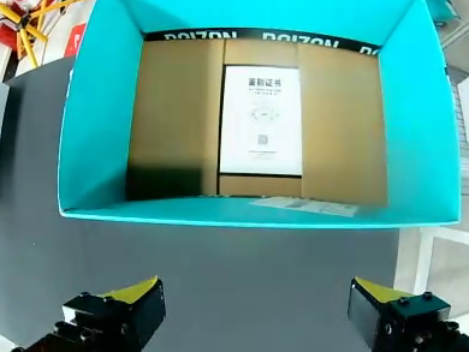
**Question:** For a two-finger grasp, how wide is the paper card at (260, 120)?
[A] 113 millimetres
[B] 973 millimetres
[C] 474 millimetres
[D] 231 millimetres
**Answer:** [A]

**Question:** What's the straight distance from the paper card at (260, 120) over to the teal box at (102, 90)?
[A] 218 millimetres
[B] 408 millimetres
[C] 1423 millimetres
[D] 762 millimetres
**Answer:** [A]

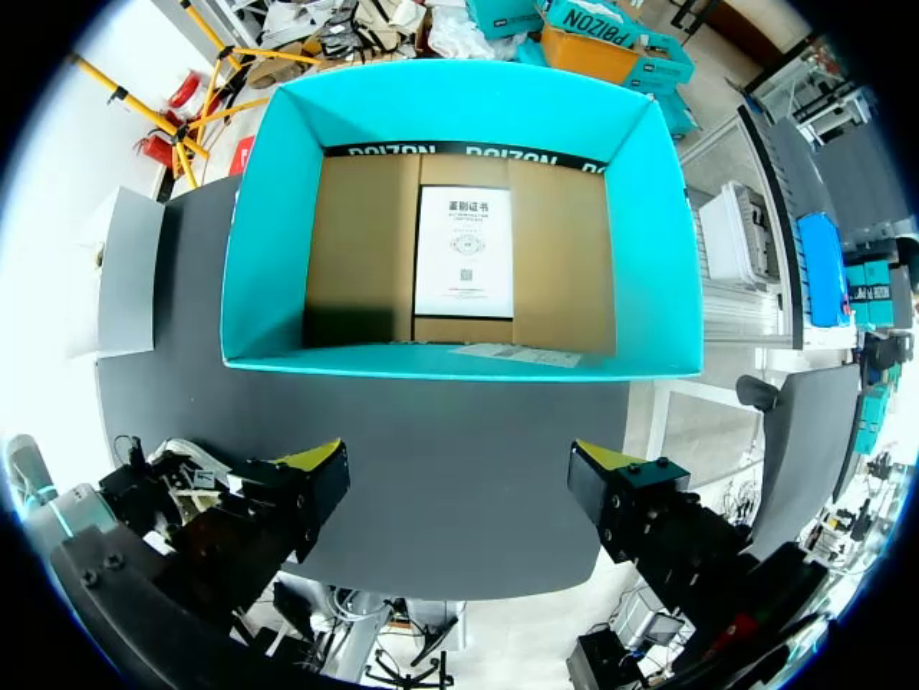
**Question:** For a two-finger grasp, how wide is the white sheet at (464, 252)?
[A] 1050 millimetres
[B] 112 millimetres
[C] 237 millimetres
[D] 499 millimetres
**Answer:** [B]

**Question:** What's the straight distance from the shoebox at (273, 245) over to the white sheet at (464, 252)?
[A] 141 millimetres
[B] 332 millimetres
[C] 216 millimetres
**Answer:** [C]

